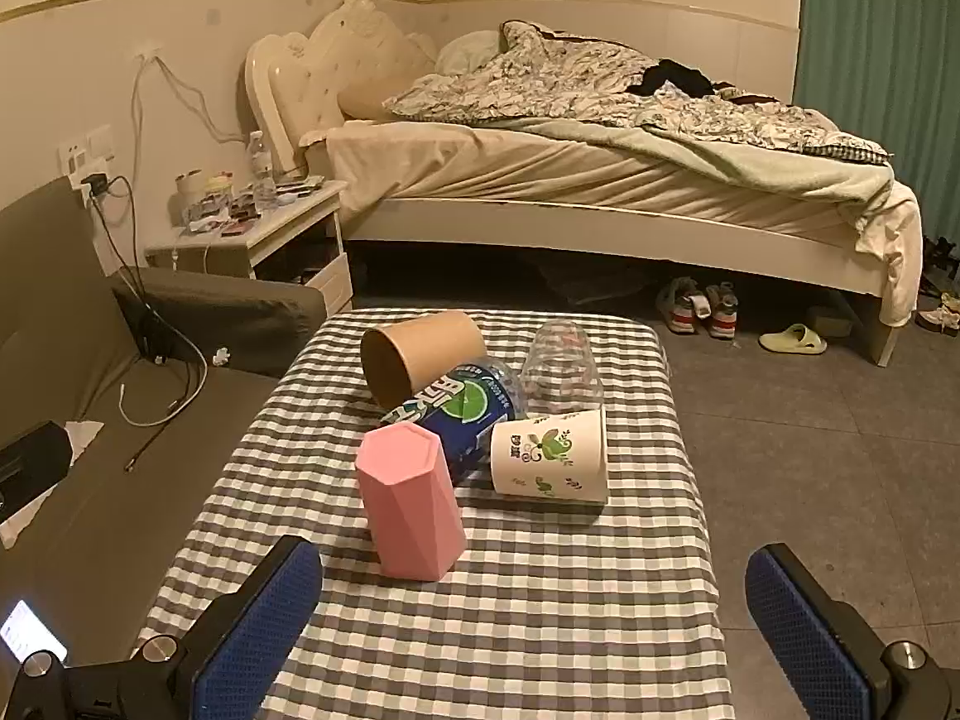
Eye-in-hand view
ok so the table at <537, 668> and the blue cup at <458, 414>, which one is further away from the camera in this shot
the blue cup
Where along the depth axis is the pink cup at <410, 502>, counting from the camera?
27.9 cm
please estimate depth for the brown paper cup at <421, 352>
40.7 cm
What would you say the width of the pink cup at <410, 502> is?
5.6 cm
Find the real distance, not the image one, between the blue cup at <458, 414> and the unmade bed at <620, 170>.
114.5 cm
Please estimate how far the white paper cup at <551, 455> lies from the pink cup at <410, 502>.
10.6 cm
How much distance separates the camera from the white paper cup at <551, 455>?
34.4 cm
